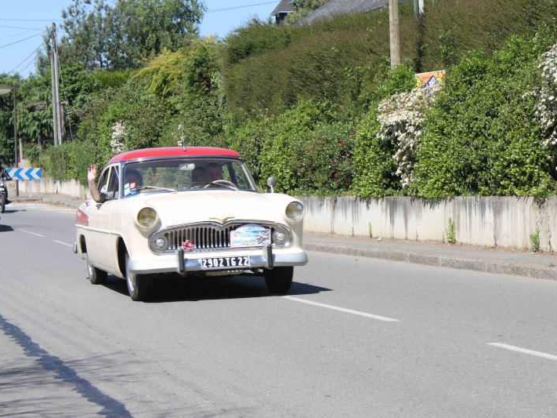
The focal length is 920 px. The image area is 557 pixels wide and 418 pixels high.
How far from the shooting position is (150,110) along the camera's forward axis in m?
41.1

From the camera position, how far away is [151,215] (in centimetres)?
1009

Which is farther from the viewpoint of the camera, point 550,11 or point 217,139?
point 217,139

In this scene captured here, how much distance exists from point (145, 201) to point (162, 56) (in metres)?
41.5

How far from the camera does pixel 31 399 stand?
6.20 m

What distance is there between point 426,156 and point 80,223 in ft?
22.1

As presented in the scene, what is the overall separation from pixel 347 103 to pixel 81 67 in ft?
191

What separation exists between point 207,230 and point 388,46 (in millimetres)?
14691

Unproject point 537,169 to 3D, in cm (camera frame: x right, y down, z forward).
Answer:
(400, -61, 1421)

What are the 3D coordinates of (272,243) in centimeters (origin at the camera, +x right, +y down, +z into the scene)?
(-7, 39, 1043)

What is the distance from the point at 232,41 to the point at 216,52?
8.89 ft

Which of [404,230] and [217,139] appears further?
[217,139]

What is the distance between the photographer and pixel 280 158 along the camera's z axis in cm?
2286

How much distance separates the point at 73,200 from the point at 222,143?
66.2ft

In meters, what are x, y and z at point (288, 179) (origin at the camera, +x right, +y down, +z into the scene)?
(0.25, -0.73, 22.51)

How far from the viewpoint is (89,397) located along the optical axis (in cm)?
623

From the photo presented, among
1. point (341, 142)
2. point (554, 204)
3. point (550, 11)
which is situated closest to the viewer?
point (554, 204)

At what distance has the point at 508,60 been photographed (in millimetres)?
15832

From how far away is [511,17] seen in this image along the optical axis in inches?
739

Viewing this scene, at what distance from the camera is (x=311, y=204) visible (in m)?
21.4

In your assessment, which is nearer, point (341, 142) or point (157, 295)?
point (157, 295)

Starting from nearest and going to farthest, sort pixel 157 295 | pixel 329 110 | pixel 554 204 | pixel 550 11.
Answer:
pixel 157 295
pixel 554 204
pixel 550 11
pixel 329 110

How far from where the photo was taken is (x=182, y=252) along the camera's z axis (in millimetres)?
9882
